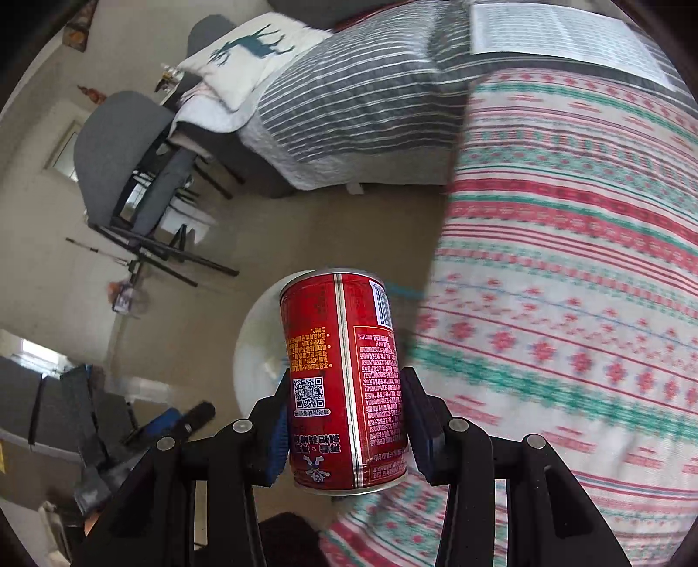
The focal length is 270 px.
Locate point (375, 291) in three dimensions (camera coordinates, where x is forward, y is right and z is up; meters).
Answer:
(0.106, 0.010, 0.006)

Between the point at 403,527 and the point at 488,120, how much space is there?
36.4 centimetres

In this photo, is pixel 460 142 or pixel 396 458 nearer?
pixel 396 458

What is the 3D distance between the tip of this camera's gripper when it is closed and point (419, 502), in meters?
0.103

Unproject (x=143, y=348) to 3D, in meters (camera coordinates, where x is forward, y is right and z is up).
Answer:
(1.412, -1.403, -0.277)

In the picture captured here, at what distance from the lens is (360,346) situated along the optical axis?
9.4cm

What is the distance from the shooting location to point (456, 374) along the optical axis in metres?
0.160

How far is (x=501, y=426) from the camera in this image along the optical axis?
13.3 cm

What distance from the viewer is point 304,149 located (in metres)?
0.554

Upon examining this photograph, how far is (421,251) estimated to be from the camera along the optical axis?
56.0 cm

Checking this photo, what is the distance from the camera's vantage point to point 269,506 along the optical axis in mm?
552

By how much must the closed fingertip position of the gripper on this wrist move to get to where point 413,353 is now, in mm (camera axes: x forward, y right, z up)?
(57, 43, 4)

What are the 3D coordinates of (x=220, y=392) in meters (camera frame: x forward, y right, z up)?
(0.792, -0.437, -0.285)

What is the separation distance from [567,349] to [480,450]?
0.114 m

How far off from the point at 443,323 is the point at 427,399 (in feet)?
0.322

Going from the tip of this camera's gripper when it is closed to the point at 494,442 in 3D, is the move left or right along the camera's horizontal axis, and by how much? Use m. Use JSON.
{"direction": "right", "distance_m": 0.046}

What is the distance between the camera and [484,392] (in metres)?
0.146

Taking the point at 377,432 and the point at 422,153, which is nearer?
the point at 377,432

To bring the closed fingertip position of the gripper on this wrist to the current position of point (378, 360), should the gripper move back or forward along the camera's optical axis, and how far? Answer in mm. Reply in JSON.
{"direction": "back", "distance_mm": 33}

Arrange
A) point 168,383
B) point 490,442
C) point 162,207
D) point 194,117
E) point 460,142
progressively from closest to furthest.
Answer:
1. point 490,442
2. point 460,142
3. point 194,117
4. point 162,207
5. point 168,383

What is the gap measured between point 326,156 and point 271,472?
0.636 metres

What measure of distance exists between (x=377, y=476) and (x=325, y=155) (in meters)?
0.635

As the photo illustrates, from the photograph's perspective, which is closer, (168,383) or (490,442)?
(490,442)

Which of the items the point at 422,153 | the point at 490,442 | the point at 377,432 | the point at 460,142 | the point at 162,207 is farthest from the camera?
the point at 162,207

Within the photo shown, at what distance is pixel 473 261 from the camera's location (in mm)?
177

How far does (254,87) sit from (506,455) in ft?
2.697

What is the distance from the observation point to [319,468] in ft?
0.266
